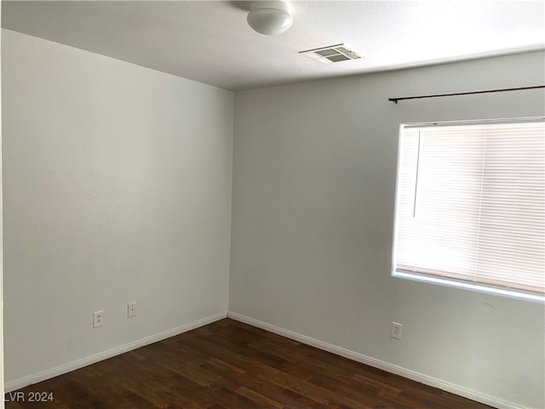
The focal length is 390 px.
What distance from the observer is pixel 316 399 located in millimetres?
2738

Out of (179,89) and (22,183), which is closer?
(22,183)

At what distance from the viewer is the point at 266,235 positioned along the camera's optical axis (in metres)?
3.90

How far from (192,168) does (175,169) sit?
0.64ft

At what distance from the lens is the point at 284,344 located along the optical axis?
11.8 feet

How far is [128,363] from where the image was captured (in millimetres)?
3119

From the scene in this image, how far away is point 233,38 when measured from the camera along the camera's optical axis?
247 cm

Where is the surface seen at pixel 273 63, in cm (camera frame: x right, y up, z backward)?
(1, 106, -298)

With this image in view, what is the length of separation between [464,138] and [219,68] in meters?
1.95

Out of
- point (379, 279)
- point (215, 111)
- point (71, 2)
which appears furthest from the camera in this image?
point (215, 111)

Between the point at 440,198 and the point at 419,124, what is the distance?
0.58 metres

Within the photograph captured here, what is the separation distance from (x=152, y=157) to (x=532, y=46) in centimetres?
287

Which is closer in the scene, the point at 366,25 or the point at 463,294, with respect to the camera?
the point at 366,25

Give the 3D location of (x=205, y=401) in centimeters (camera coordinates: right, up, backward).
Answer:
(-45, -133, -266)

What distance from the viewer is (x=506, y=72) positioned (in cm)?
264

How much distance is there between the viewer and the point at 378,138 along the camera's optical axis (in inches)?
125

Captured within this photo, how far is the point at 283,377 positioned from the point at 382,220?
144 cm

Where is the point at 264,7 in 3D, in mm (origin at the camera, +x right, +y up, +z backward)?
(-40, 982, -1967)

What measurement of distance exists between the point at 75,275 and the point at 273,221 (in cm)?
178

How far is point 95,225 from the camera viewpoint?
3.02 metres

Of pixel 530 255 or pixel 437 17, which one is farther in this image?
pixel 530 255

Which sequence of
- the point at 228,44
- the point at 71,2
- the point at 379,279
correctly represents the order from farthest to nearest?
the point at 379,279, the point at 228,44, the point at 71,2

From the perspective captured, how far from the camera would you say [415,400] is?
276cm
